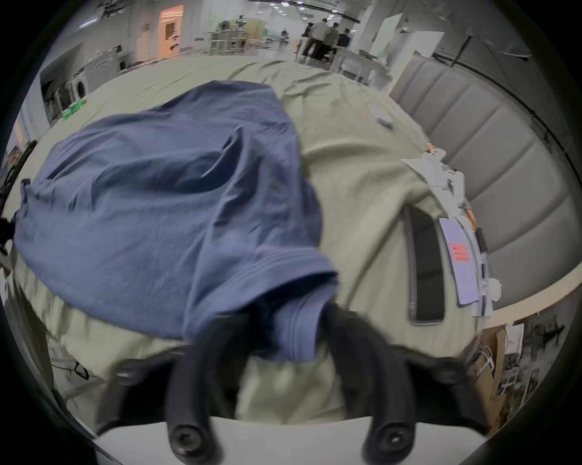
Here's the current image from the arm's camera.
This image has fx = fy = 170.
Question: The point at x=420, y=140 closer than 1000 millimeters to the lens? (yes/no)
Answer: yes

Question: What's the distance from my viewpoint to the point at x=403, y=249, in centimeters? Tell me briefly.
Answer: The camera is separated from the point at x=403, y=249 by 19 centimeters.

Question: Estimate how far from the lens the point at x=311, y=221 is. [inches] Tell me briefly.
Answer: The point at x=311, y=221 is at a depth of 7 inches.

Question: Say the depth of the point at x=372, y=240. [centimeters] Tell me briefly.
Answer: From the viewpoint of this photo, the point at x=372, y=240 is 18 centimeters away.

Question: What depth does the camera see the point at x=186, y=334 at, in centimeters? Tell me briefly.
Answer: The point at x=186, y=334 appears at a camera distance of 9 centimeters.

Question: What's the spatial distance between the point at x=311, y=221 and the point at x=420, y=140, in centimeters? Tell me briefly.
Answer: The point at x=311, y=221 and the point at x=420, y=140 sit about 58 centimeters from each other.

